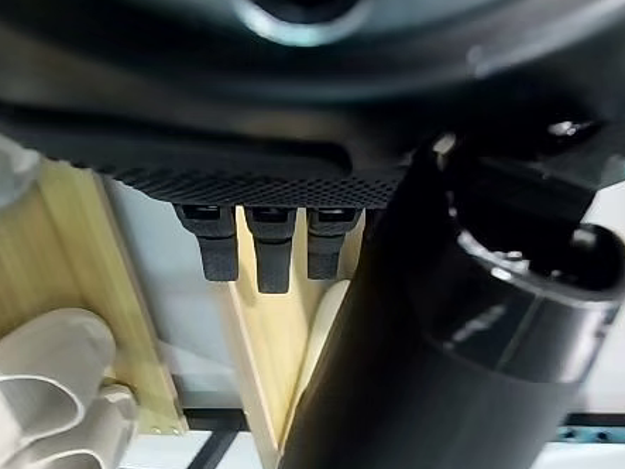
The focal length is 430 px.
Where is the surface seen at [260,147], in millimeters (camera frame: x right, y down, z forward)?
(-7, -11, 57)

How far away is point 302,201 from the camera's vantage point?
0.089 metres

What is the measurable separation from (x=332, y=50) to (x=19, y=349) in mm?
466

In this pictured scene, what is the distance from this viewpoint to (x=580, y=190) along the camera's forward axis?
5.1 centimetres

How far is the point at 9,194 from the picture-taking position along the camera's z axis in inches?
16.52

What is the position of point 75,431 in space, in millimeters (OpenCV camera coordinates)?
(-258, 213, 435)

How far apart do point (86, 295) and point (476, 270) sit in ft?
1.846

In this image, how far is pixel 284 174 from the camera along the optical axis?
0.069 m

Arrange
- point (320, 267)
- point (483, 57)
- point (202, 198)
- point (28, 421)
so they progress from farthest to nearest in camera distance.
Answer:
point (28, 421), point (320, 267), point (202, 198), point (483, 57)

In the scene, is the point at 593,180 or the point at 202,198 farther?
the point at 202,198

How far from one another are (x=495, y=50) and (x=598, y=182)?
21 mm

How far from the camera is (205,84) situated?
49mm

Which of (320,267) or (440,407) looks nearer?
(440,407)

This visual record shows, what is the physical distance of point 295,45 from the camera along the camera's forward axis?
0.048 meters

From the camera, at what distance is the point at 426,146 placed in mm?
56

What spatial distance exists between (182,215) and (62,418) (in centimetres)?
41.6

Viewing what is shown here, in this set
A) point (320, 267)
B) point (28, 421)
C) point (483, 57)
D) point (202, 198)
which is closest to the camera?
point (483, 57)

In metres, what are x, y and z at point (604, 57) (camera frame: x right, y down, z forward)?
(0.030, -0.018, 0.047)

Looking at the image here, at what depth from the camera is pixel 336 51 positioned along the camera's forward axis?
0.048 metres

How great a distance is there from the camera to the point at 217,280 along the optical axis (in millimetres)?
190

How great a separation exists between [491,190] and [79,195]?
1.721ft

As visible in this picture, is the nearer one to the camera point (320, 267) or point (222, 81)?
point (222, 81)
